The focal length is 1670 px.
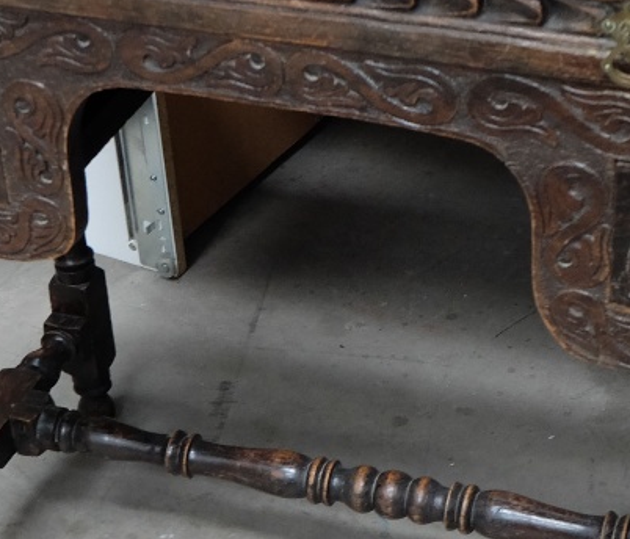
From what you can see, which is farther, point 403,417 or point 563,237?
point 403,417

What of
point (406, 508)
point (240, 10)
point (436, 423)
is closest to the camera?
point (240, 10)

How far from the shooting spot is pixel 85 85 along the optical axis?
1.79 m

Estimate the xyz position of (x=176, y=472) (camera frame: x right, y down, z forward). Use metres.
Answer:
(-0.19, 0.28, 2.31)

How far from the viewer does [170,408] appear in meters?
2.73

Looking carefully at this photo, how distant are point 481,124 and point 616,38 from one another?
0.18 meters

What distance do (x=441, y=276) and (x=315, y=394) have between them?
1.27 feet

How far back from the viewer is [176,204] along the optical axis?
296cm

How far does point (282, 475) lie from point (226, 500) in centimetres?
35

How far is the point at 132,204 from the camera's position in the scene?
2.97m

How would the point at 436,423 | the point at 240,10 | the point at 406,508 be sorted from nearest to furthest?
the point at 240,10 < the point at 406,508 < the point at 436,423

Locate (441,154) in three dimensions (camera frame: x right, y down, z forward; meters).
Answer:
(0.25, -0.23, 3.34)

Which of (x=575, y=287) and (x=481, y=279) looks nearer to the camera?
(x=575, y=287)

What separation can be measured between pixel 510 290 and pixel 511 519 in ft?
2.87

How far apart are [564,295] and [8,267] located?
1.62 metres

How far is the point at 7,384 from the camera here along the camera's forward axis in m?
2.42

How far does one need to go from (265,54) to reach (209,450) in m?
0.78

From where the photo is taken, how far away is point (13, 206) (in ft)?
6.30

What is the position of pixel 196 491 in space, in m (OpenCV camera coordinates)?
(-0.18, 0.34, 2.57)

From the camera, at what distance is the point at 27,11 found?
1.77m

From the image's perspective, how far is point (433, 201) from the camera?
3.20 metres

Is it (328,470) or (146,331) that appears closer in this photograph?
(328,470)

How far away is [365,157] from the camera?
3357 mm
